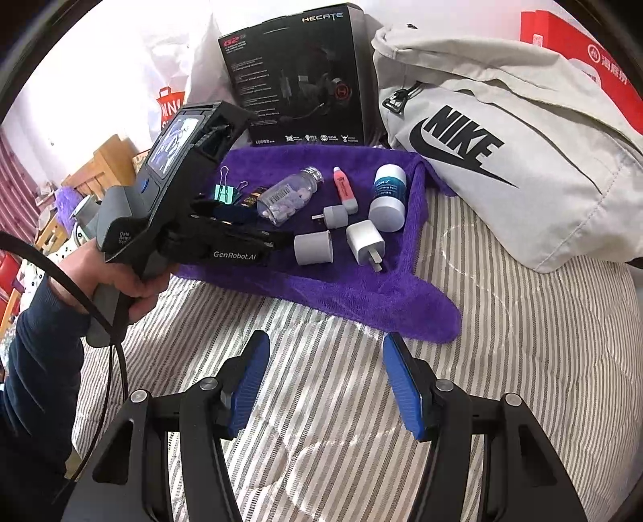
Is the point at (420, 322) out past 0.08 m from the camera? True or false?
True.
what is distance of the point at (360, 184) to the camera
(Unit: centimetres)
28.7 cm.
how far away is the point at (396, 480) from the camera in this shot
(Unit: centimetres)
12.3 cm.
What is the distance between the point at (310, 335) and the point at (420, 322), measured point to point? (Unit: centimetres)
8.8 cm.
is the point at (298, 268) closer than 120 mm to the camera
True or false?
False.
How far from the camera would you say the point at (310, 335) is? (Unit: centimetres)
19.8 cm.
